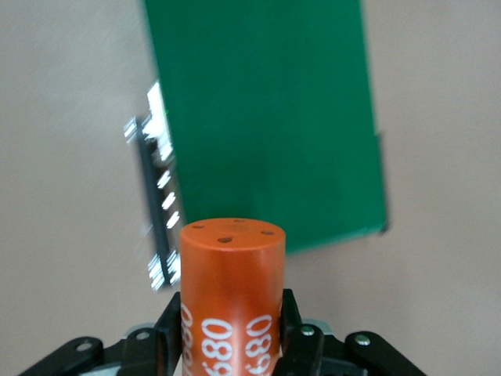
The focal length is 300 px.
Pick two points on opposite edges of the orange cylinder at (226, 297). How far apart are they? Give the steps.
Actual size: about 4.0 cm
Edges: (181, 297), (281, 297)
Size in pixels = 281 - 181 = 100 px
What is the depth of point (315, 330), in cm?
11.5
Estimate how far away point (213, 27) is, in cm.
19.3
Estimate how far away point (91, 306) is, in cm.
26.5
